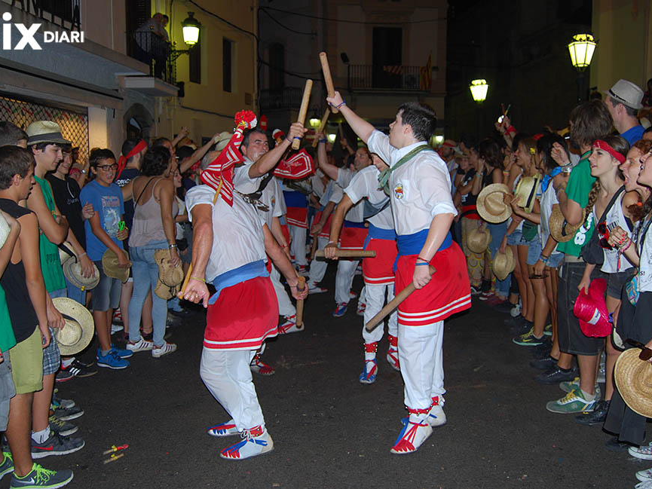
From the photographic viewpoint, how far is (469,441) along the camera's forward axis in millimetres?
4099

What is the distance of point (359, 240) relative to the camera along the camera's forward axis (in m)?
6.86

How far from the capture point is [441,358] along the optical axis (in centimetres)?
428

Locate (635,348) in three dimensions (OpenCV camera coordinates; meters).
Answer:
(1.72, 0.58, 3.15)

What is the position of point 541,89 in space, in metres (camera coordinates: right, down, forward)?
(9.11, -6.56, 24.01)

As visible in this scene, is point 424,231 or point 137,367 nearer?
point 424,231

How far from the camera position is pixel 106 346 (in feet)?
18.7

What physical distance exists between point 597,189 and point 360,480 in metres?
2.76

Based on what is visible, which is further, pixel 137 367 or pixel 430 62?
pixel 430 62

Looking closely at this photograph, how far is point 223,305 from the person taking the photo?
12.3 feet

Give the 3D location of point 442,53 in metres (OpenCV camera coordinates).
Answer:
(5.68, -9.33, 27.82)

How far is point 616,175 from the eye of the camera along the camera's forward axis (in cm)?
410

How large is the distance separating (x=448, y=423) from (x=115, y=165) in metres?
4.10

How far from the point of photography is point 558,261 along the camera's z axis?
534 cm

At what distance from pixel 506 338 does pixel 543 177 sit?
194cm

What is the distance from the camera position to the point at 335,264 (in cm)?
1146

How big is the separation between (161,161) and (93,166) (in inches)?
26.1

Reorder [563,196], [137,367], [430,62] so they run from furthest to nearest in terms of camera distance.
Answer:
[430,62] > [137,367] > [563,196]

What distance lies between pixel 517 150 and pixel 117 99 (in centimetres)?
953

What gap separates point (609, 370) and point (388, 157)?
7.66 ft

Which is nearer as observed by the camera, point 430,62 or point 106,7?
point 106,7

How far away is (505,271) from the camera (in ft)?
22.3

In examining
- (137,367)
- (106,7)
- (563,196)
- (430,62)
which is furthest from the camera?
(430,62)
